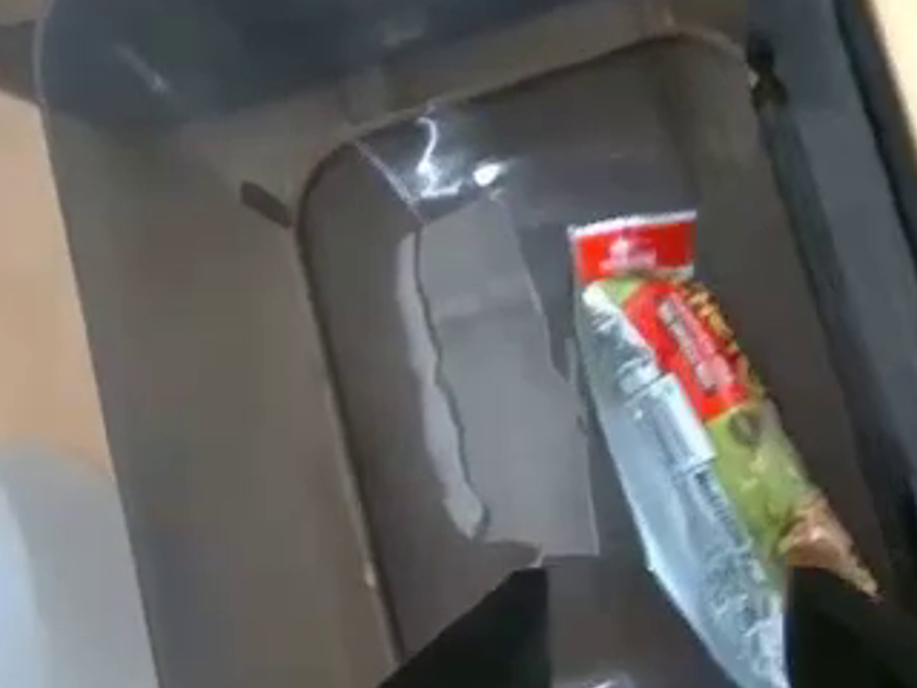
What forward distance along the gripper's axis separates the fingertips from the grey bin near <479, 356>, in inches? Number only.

5.0

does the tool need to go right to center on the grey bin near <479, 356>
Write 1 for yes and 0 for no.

0

